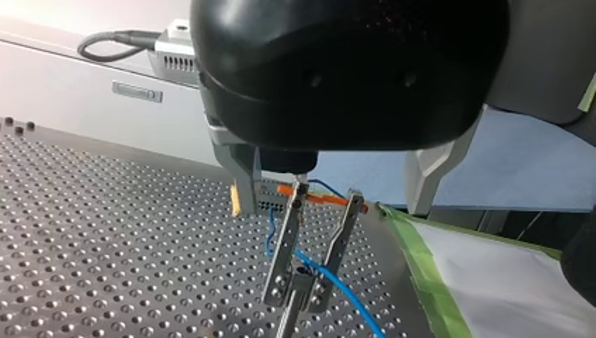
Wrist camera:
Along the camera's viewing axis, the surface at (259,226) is 20 in out.
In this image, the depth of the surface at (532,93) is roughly 43 in.
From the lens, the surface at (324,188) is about 28 in away.
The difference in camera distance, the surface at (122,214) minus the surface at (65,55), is -23 in.
